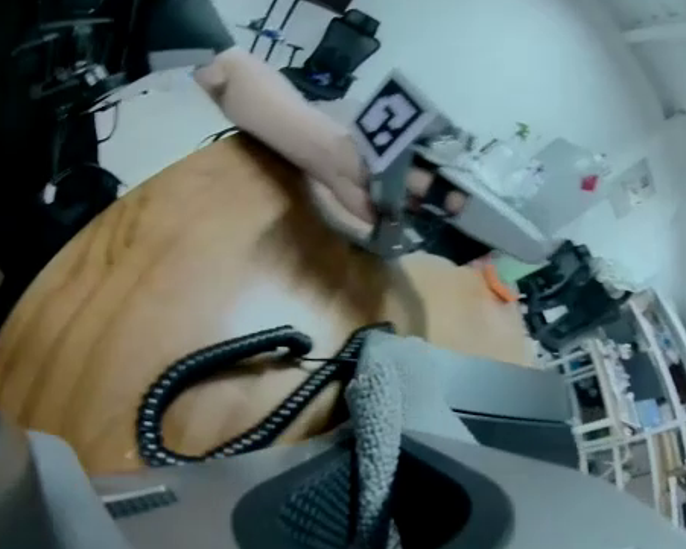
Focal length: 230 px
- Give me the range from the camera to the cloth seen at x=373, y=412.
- 7.8 centimeters
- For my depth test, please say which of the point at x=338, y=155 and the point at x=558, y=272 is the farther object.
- The point at x=558, y=272
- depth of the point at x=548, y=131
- 140.3 centimeters
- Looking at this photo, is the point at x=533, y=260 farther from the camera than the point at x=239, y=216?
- No
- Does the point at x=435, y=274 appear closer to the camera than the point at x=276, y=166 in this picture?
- No
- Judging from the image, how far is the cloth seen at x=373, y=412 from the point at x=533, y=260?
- 14.8 centimeters
